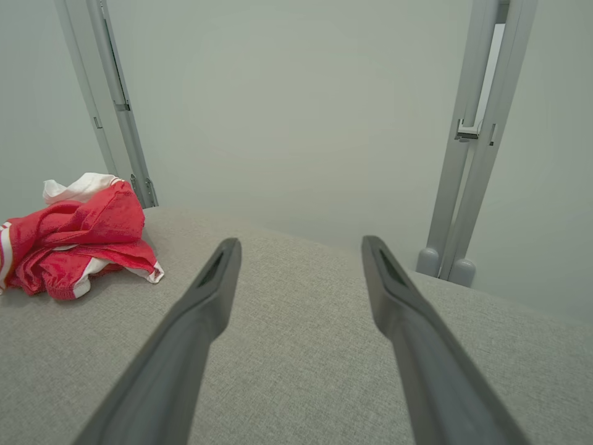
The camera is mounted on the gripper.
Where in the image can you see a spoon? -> I don't see any spoon in this image.
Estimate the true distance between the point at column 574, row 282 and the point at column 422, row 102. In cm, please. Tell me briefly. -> About 40.4 centimetres apart.
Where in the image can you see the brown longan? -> I can't answer that: there isn't a brown longan in the photo.
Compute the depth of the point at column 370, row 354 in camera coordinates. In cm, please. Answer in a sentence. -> The depth is 26.3 centimetres.
